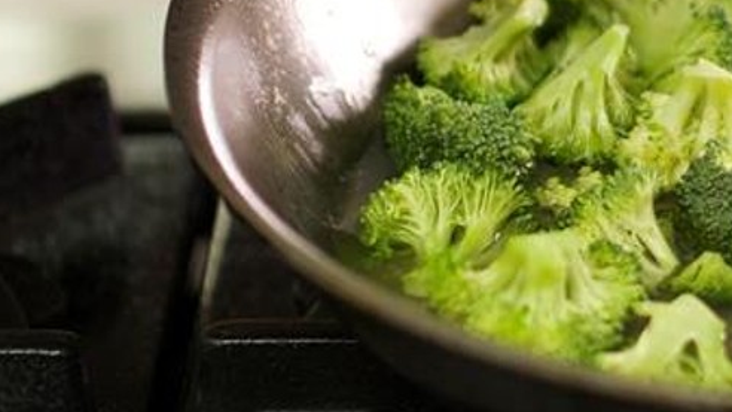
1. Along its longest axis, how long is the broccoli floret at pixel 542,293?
Estimated 0.039 m.
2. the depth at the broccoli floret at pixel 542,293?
Its depth is about 0.633 m.
